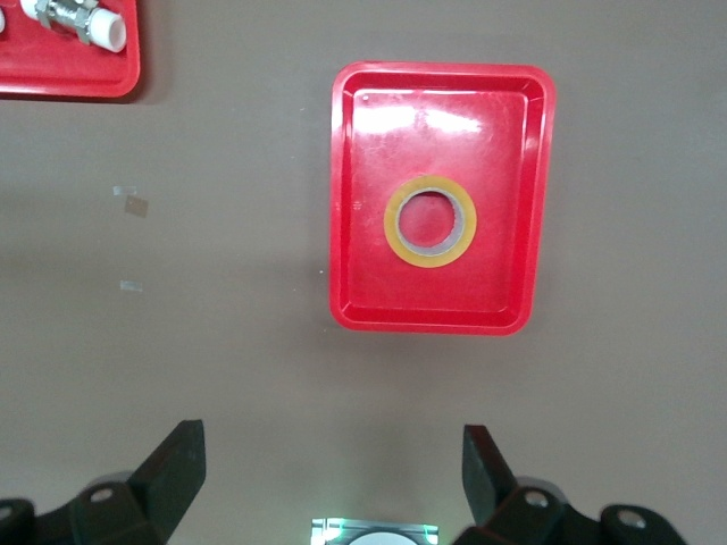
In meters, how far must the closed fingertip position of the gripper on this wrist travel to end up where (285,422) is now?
0.526

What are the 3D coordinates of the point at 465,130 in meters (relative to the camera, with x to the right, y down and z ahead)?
(0.124, -0.182, 0.552)

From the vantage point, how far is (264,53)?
1.776 feet

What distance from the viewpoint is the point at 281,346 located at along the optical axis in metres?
0.627

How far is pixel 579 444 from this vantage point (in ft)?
2.108

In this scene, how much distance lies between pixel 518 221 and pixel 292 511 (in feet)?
1.813

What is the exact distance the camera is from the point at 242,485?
678 mm

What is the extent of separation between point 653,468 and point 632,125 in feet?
1.623

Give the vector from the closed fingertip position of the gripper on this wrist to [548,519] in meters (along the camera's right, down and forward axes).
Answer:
(0.052, -0.005, -0.066)

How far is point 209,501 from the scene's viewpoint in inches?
27.00

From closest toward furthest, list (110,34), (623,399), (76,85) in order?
1. (110,34)
2. (76,85)
3. (623,399)

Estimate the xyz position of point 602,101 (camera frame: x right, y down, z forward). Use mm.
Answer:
(292, -214, 539)

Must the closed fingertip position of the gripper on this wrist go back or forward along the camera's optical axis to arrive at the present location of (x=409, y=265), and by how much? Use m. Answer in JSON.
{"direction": "forward", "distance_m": 0.430}

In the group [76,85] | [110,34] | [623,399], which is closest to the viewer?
[110,34]

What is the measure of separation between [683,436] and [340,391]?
1.652 feet

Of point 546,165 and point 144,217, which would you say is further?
point 144,217

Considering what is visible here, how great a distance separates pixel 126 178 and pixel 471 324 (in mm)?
498

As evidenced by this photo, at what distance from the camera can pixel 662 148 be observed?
21.60 inches

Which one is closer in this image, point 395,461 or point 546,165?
point 546,165

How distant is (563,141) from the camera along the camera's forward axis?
551mm

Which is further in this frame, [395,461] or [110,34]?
[395,461]

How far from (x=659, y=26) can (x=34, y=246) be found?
85.5cm

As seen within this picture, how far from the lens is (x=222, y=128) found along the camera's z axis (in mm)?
563

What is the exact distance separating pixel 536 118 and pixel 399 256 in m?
0.238

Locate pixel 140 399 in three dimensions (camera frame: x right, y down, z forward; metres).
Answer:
(-0.337, 0.186, 0.651)

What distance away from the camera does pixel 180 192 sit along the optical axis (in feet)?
1.914

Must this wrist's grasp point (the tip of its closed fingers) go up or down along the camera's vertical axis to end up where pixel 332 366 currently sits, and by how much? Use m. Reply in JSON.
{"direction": "down", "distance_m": 0.072}
